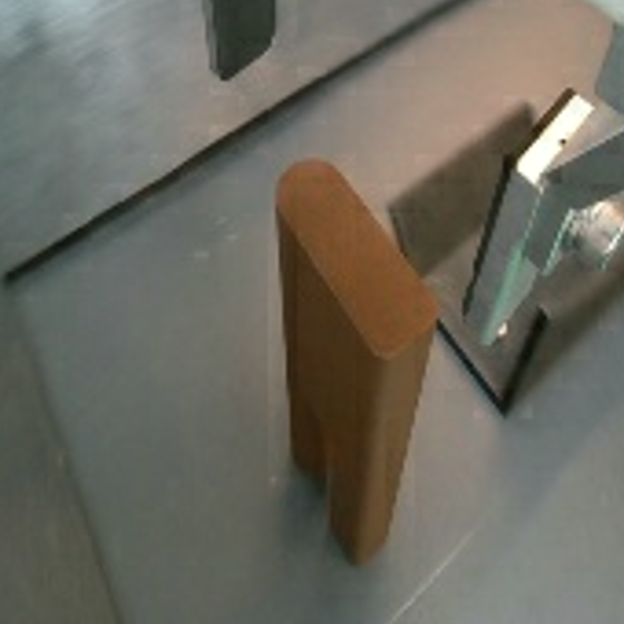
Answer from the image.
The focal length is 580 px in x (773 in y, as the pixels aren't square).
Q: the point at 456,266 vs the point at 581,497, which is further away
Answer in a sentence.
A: As for the point at 456,266 and the point at 581,497, the farther away is the point at 456,266.
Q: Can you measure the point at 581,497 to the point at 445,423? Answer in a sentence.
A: Between the point at 581,497 and the point at 445,423, the distance is 7 centimeters.
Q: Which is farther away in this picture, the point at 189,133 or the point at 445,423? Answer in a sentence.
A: Seen from the camera, of the point at 189,133 and the point at 445,423 the further one is the point at 189,133.
